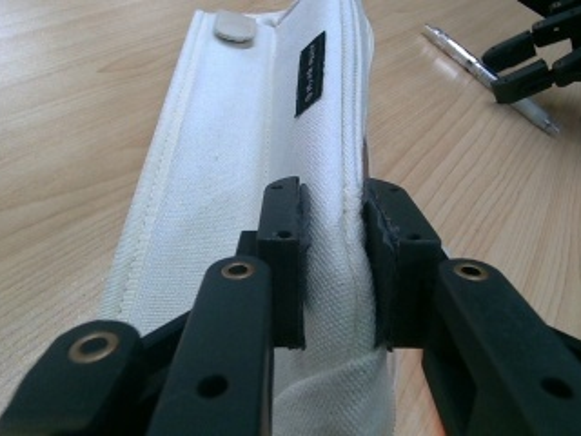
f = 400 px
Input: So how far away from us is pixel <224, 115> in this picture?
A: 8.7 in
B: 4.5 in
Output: A
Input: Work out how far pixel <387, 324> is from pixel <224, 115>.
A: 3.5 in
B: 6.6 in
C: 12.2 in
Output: B
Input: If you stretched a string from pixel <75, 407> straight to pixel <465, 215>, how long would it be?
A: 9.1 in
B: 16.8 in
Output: A
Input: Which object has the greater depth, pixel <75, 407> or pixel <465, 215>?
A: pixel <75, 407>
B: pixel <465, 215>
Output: B
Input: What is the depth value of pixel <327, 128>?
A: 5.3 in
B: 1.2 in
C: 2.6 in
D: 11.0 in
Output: A
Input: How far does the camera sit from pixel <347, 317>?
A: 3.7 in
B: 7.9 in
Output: A
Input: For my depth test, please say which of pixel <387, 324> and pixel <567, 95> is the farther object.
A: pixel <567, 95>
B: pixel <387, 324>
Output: A
